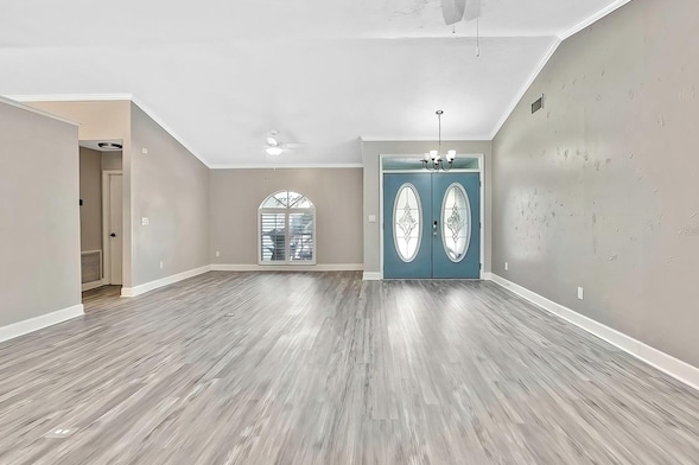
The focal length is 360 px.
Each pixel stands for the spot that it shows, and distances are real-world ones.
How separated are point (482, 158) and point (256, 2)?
5291 millimetres

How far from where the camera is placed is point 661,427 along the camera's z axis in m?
2.09

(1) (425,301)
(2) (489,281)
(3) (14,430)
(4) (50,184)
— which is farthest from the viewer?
(2) (489,281)

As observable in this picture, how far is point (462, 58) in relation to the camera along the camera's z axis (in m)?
4.97

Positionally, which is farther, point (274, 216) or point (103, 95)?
point (274, 216)

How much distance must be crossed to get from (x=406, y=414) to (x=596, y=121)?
3.63 m

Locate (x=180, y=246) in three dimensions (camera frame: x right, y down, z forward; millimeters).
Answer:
(-3595, 288, 7595)

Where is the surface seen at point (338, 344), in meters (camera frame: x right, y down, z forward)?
(-0.11, 1.11, 3.53)

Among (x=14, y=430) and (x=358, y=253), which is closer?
(x=14, y=430)

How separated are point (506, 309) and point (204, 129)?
6.37 metres

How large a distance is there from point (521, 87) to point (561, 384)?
4.65m

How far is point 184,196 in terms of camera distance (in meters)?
7.74

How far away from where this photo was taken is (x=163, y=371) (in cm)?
287

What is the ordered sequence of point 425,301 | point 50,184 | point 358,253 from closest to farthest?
point 50,184
point 425,301
point 358,253

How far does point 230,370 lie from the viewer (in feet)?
9.52

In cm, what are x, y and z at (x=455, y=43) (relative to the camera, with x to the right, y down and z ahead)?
(137, -246, 464)

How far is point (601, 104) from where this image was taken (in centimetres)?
376

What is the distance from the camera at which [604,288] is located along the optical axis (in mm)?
3675

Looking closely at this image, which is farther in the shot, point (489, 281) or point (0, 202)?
point (489, 281)

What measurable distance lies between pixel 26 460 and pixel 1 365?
1.81 m

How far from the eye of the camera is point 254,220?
358 inches

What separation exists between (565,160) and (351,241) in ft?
17.6

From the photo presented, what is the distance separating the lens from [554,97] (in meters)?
4.72
